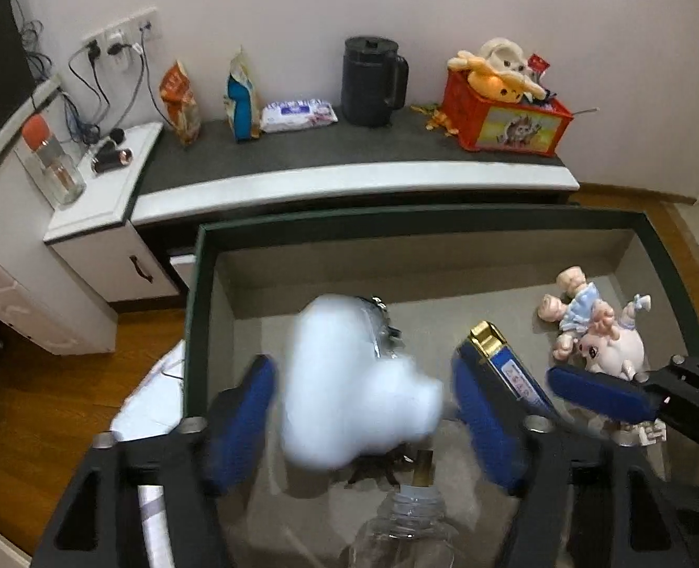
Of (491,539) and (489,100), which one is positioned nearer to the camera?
(491,539)

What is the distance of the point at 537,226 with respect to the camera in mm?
158

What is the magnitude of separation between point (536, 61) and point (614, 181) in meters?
1.068

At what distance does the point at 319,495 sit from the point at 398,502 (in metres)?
0.039

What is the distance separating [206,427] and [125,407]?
0.126 meters

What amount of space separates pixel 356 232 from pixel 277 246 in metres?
0.037

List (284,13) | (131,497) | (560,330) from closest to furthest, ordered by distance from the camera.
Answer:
(131,497) → (560,330) → (284,13)

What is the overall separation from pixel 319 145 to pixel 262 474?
0.737 m

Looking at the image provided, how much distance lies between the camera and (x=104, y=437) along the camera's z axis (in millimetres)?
63

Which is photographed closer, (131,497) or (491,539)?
(131,497)

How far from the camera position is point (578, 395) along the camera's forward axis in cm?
11.3

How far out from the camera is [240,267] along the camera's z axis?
0.499 feet

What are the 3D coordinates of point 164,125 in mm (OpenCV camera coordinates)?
(-565, -472, 774)

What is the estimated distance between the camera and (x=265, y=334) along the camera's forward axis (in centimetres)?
16.4

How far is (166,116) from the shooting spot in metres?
0.746

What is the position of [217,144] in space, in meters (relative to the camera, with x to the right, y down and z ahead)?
(-0.347, -0.357, 0.733)

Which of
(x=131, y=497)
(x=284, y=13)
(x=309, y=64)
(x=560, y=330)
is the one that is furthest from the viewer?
(x=309, y=64)

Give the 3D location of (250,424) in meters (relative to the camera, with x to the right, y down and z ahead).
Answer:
(-0.029, 0.041, 0.086)

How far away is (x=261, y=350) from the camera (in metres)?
0.160

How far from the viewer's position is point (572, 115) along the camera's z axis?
65.0 cm

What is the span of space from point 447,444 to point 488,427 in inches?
2.91

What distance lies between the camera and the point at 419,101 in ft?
2.821

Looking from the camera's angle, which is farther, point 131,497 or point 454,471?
point 454,471
